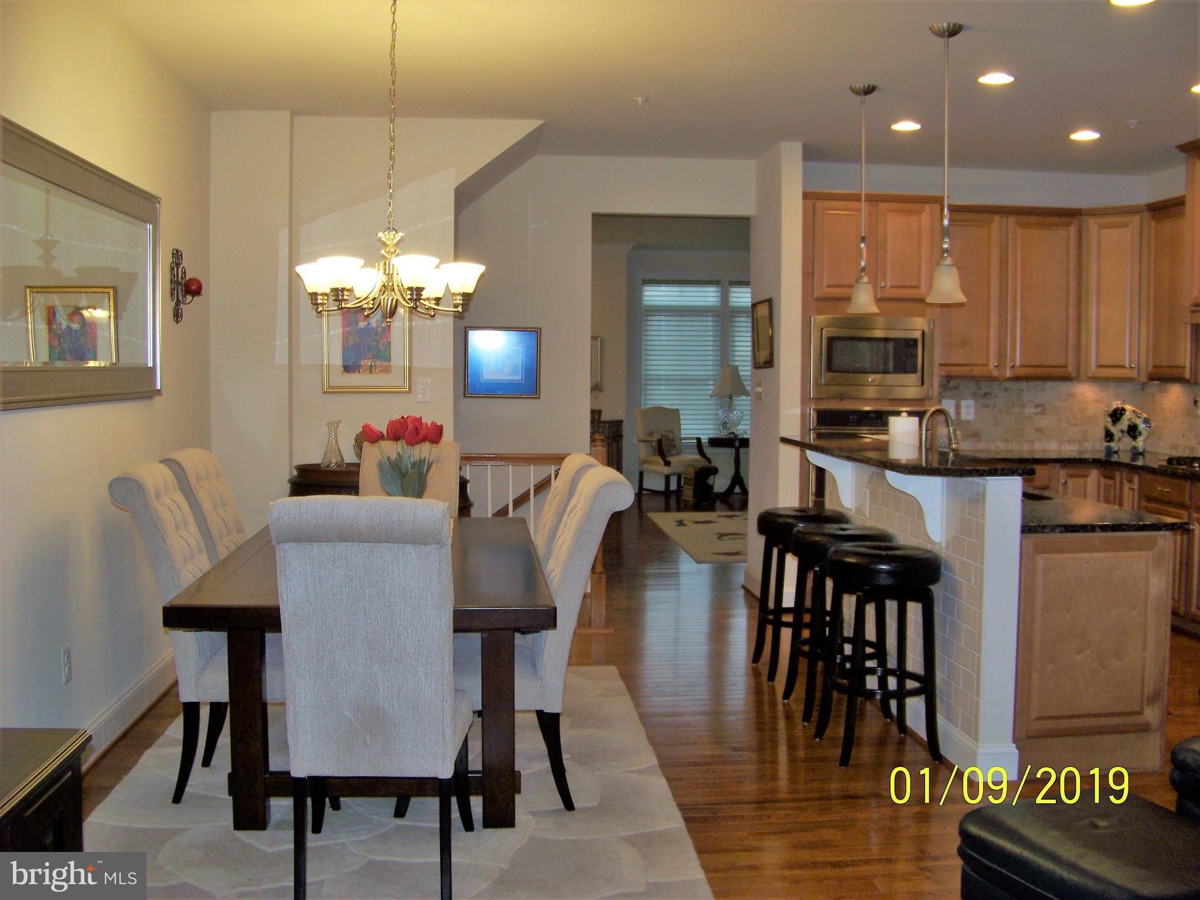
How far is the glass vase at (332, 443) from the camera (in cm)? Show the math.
Edges: (332, 420), (332, 468)
Physical size: about 24.5 cm
Apparent size = 468 - 420 = 48 px
Focal length: about 1250 px
Depth = focal length * physical size / apparent size = 1250 * 24.5 / 48 = 638.0 cm
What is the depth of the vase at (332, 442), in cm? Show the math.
Edges: (332, 420), (332, 468)
Physical size: about 24.5 cm
Apparent size = 468 - 420 = 48 px
Depth = focal length * physical size / apparent size = 1250 * 24.5 / 48 = 638.0 cm
